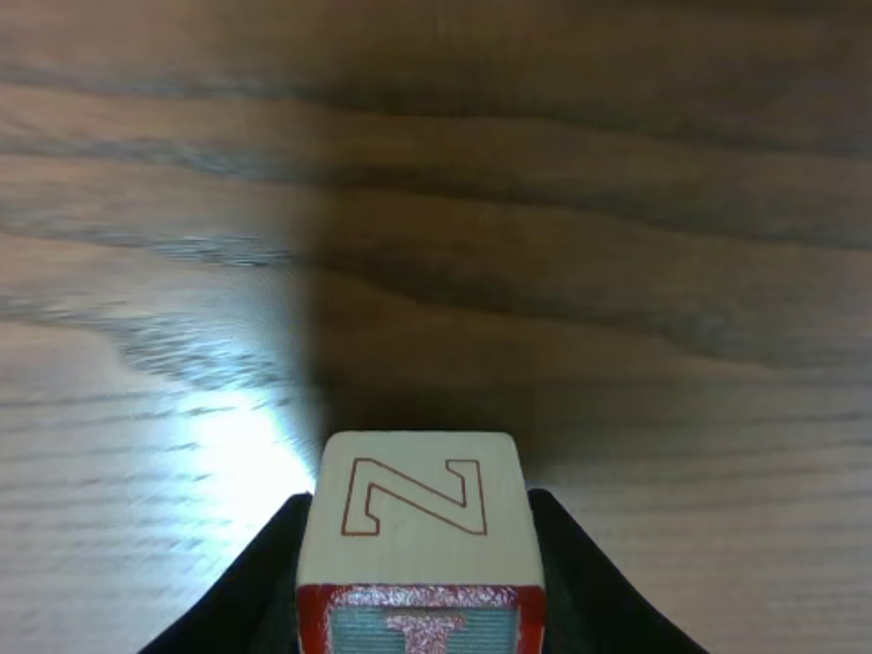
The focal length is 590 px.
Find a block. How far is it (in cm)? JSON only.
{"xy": [422, 582], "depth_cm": 6.9}
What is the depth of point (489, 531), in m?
0.076
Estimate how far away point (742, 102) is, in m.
0.087
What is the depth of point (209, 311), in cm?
9.7
